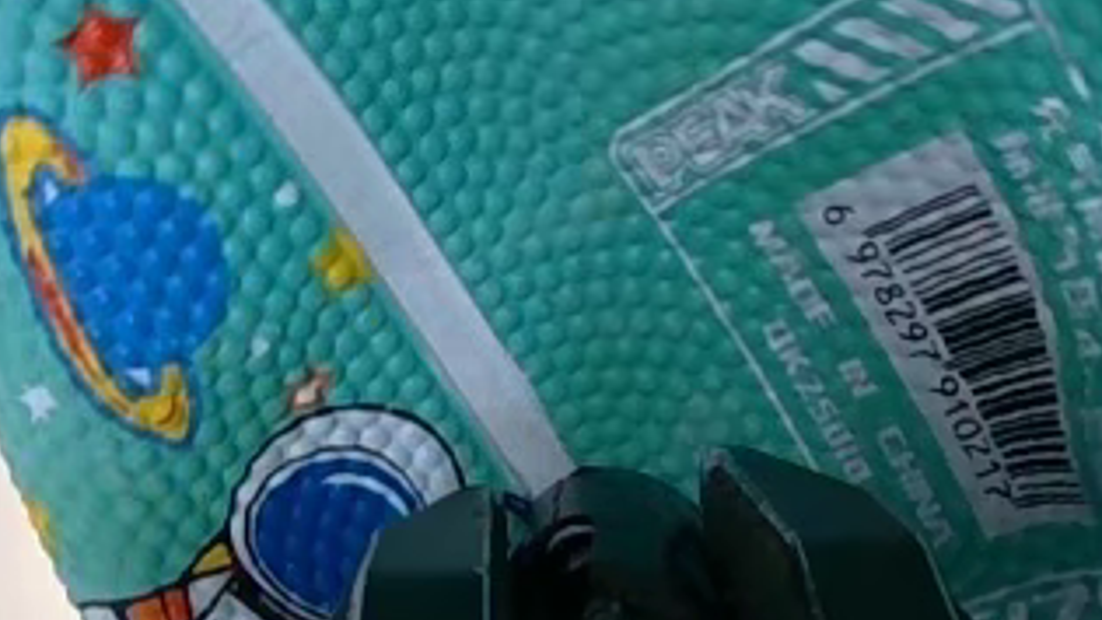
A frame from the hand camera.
| real length of the white barcode label | 1 inch. |
| camera depth of the white barcode label | 4 inches. |
